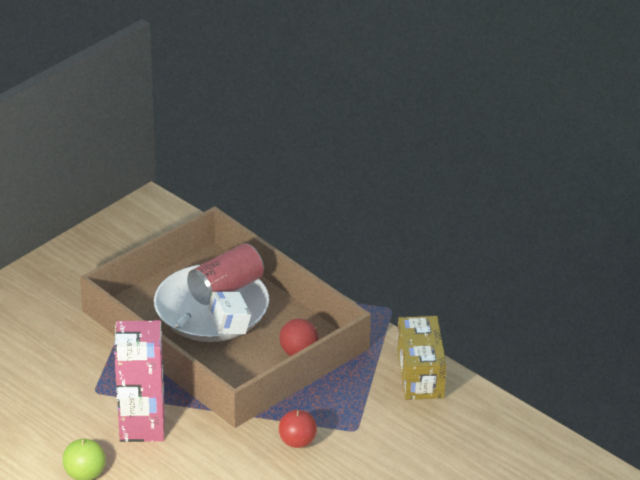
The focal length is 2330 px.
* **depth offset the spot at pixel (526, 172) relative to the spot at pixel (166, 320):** 1.6 m
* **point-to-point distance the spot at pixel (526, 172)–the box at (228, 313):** 1.8 m
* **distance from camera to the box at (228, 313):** 3.8 m
